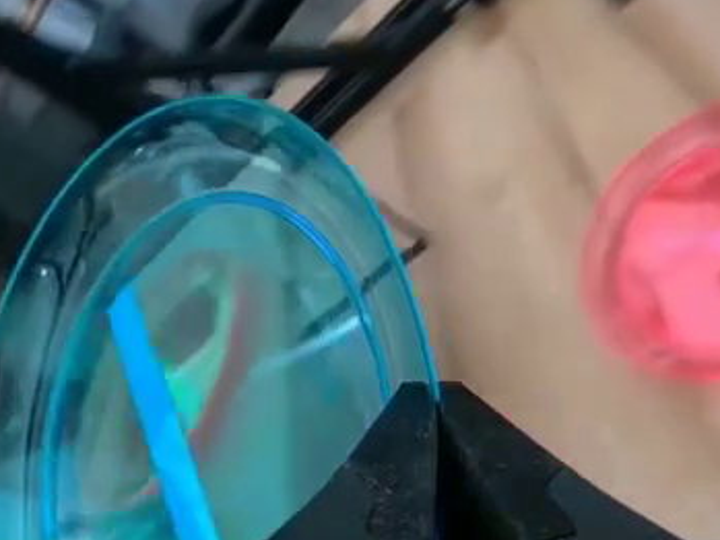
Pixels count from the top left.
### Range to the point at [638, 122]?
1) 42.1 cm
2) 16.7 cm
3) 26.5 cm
1)

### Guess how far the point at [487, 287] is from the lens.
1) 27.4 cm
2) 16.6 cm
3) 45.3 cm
3)

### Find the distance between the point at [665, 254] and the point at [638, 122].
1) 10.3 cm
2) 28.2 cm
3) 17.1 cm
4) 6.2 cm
1)

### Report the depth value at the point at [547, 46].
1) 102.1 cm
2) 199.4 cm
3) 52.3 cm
3)

